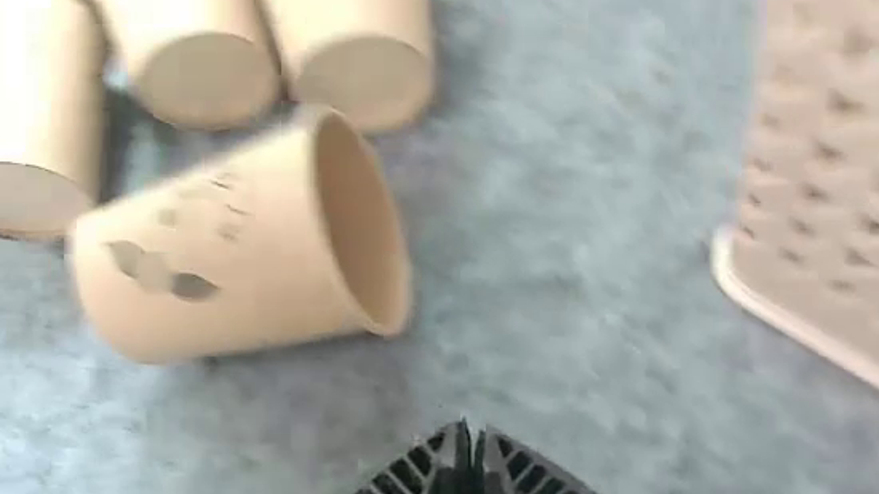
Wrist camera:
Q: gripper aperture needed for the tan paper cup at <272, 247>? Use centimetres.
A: The tan paper cup at <272, 247> is approximately 5.5 cm in width.
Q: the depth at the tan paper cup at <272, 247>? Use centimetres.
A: The tan paper cup at <272, 247> has a depth from the camera of 19.4 cm.
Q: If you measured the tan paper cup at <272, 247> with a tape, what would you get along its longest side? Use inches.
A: The overall length of the tan paper cup at <272, 247> works out to 3.9 in.
